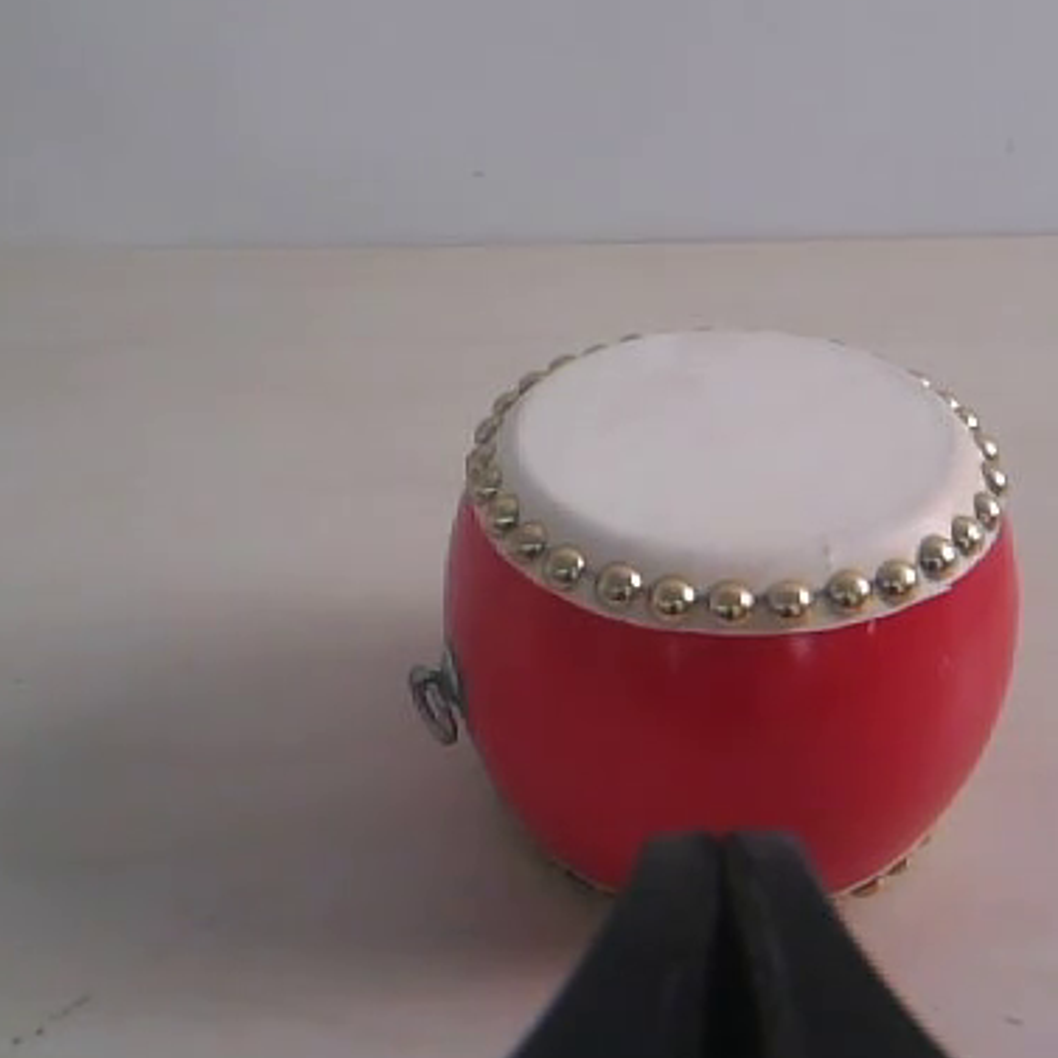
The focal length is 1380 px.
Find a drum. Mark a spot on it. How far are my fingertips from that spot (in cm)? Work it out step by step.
Where the fingertips would meet: at (724, 934), depth ≈ 12.0 cm
Drum: at (736, 630), depth ≈ 27.4 cm
Forward = object depth - fingertip depth = 27.4 - 12.0 = 15.4 cm
Right of the fingertips ≈ 0.5 cm
Down from the fingertips ≈ -1.9 cm
Total distance = √(forward² + right² + down²) = √(15.4² + 0.5² + (-1.9)²) = 15.5 cm
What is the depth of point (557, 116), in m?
0.635
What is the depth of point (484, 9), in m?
0.604
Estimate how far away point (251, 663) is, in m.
0.410
